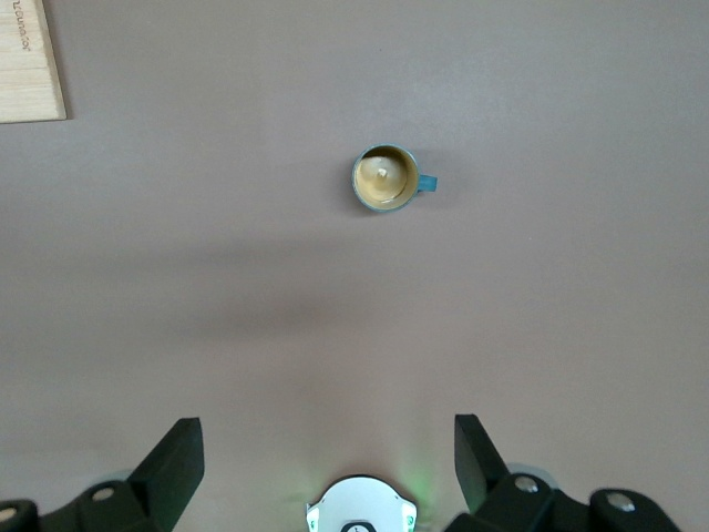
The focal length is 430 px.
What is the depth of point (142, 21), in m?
0.56
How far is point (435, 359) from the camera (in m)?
0.67
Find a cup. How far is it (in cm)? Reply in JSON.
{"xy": [388, 180], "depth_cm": 59.9}
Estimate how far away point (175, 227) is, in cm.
62.2
